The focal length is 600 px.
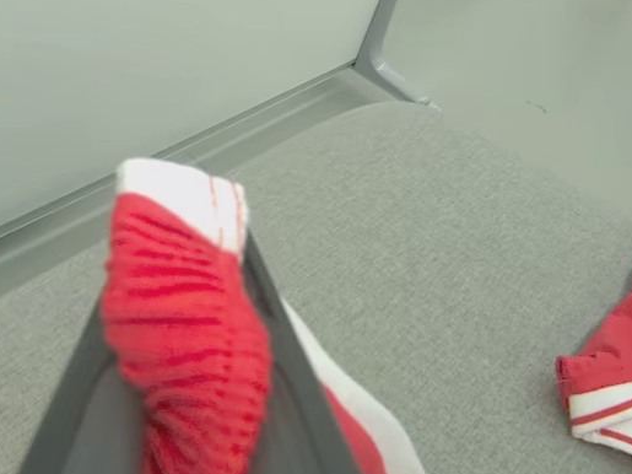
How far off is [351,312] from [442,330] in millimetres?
51

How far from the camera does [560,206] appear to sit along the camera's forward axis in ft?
1.596

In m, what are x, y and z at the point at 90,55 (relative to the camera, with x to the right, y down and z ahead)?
(-0.234, -0.192, 0.588)

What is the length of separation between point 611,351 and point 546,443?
6.4cm

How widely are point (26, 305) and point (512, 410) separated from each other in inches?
10.14

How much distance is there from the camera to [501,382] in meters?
0.347

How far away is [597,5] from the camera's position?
6.401ft

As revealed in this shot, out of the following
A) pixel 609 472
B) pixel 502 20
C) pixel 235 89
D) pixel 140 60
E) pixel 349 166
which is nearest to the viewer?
pixel 609 472

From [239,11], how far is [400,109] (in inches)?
12.34

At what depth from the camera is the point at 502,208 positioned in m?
0.462

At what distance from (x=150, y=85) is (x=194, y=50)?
7.5 centimetres

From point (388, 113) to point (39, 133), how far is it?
1.186ft

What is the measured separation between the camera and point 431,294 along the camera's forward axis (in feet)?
1.235

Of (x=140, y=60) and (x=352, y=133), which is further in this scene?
(x=140, y=60)

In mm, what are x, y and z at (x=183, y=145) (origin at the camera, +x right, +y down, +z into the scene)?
(-189, -133, 848)

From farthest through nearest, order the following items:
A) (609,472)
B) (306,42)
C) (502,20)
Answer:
(502,20) > (306,42) > (609,472)

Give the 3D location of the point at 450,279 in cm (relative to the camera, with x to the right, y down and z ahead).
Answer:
(7.8, 2.5, 39.1)

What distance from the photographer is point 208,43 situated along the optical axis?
736mm

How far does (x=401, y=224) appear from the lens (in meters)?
0.417

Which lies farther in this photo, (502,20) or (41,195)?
(502,20)

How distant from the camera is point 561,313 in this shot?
1.307ft

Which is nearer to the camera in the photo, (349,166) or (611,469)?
(611,469)

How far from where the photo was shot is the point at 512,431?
1.074ft
